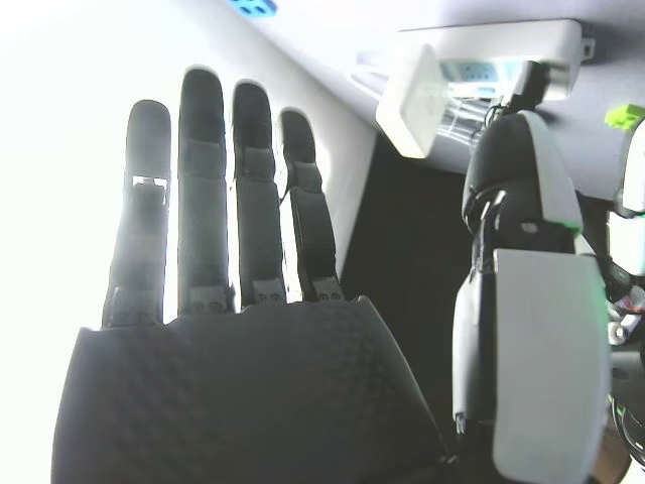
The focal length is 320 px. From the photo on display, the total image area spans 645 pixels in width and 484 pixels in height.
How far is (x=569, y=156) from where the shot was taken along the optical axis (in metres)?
0.48

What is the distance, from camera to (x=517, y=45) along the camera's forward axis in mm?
250

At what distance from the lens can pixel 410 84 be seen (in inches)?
10.81
